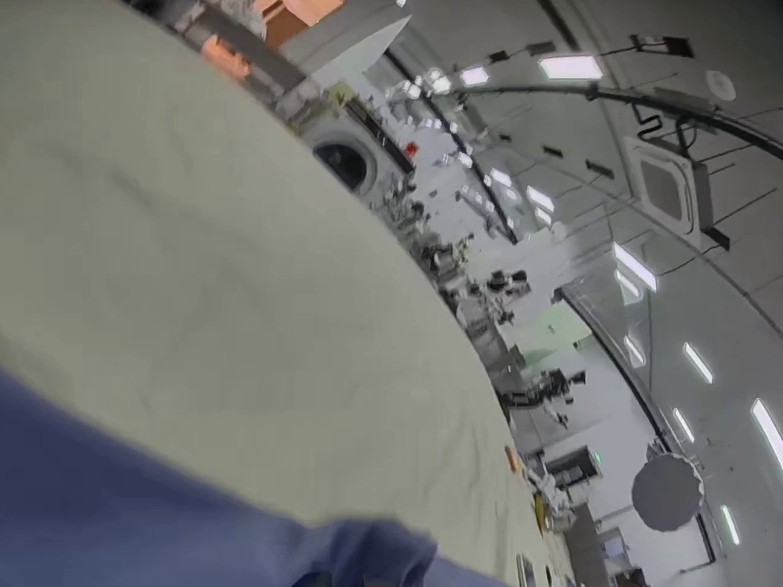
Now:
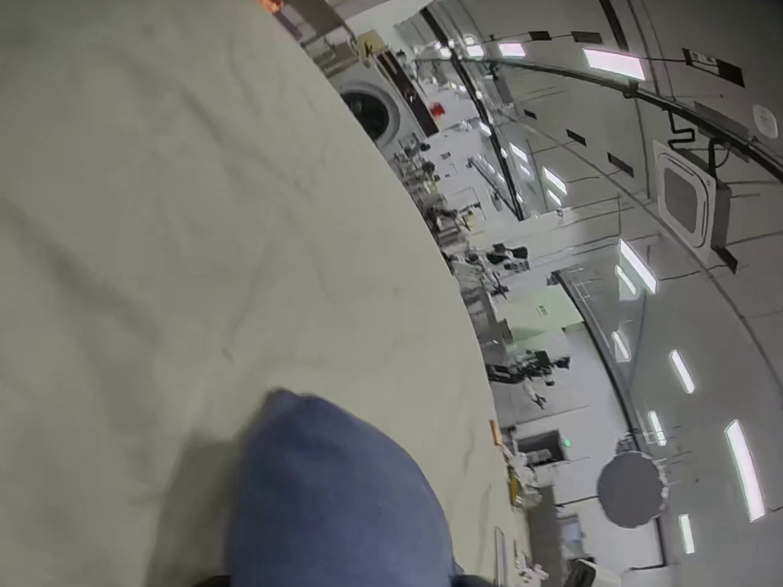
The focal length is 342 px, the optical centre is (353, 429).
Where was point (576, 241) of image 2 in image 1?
[572, 254]
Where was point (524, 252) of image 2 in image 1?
[523, 274]
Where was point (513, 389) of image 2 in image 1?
[534, 413]
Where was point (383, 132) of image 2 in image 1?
[363, 179]
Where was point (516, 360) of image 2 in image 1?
[532, 383]
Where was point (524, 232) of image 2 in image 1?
[520, 254]
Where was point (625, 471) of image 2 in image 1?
[658, 475]
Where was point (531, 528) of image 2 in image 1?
[570, 549]
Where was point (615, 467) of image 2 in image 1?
[647, 472]
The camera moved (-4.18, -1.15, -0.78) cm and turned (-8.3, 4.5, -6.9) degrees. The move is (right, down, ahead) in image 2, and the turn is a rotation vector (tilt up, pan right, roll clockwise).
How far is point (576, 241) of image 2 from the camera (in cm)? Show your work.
Same point in image 1: (572, 254)
Lens distortion: too large to triangulate
Depth by eye ≈ 565.6 cm
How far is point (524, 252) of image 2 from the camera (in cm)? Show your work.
Same point in image 1: (523, 274)
Lens distortion: too large to triangulate
Depth by eye ≈ 433.1 cm
